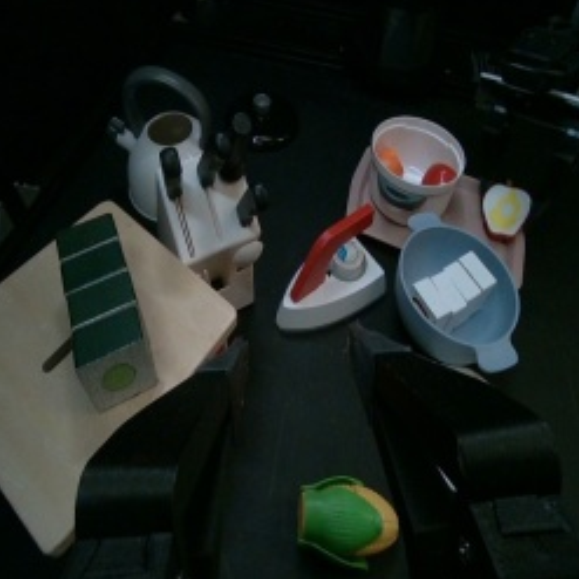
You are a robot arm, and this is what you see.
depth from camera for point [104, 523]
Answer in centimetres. 6.2 cm
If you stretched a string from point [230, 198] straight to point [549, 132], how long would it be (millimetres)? 300 mm
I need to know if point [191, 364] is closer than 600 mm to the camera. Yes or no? yes
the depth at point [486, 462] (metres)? 0.062 m
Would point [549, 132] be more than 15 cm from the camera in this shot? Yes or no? yes
